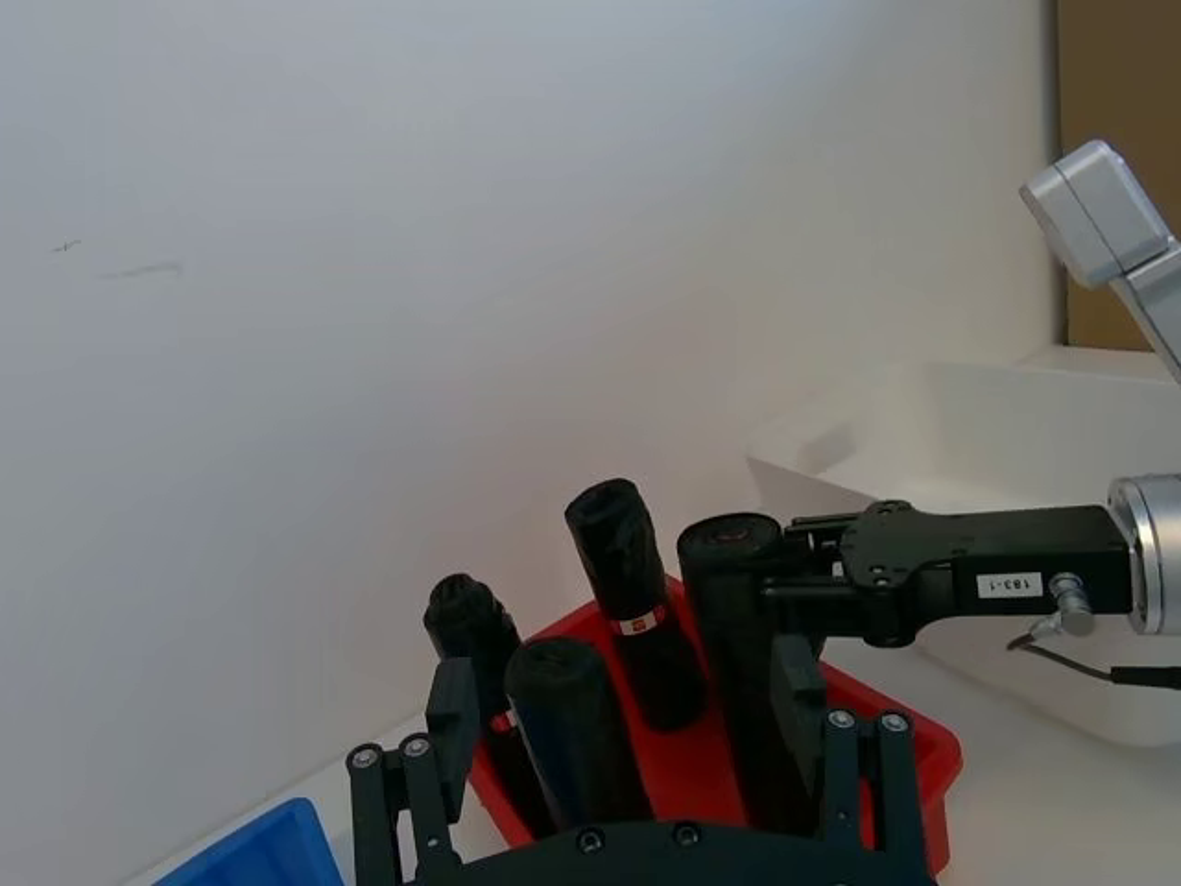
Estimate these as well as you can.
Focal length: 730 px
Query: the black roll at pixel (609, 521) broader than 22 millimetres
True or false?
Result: True.
